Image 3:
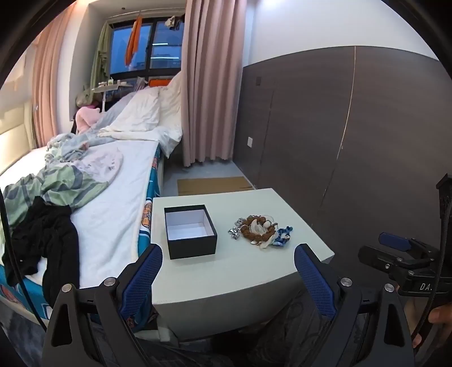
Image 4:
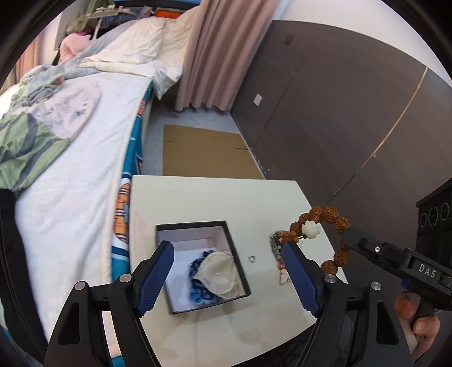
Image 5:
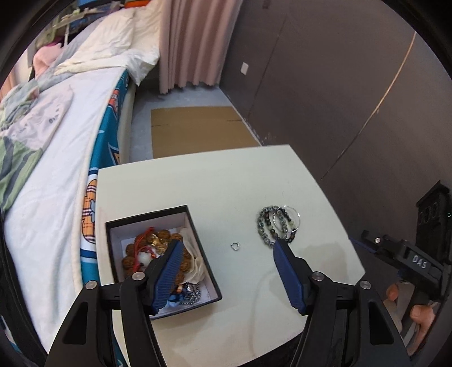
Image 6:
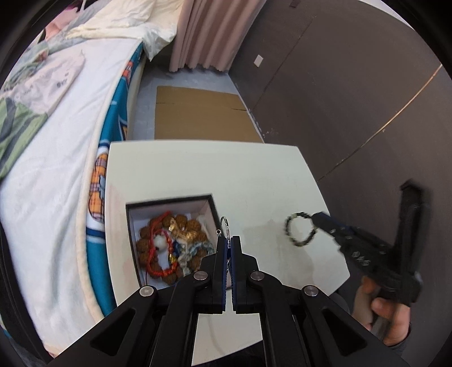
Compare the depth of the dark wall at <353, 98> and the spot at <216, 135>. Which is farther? The spot at <216, 135>.
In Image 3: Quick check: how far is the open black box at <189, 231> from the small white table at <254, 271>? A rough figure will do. 190 mm.
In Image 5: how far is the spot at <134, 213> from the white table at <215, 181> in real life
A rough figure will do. 150 mm.
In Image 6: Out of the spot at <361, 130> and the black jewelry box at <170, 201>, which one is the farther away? The spot at <361, 130>.
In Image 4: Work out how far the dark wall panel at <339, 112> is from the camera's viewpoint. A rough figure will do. 662 mm.
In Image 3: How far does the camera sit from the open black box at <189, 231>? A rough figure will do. 433 mm.
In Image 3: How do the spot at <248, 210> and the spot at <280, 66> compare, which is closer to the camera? The spot at <248, 210>.
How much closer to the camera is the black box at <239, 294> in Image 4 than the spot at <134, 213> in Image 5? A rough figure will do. 33 mm.
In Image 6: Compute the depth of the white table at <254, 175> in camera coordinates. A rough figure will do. 336 mm.
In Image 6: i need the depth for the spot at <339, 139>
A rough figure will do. 638 mm.
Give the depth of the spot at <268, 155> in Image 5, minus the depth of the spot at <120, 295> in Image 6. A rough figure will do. 219 mm.
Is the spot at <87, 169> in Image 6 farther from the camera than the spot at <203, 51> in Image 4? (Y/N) N.
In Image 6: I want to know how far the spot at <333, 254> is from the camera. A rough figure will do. 318 mm.
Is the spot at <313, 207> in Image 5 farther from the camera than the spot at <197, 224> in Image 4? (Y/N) Y.
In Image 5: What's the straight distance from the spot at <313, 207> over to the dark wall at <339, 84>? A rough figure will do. 605 mm.
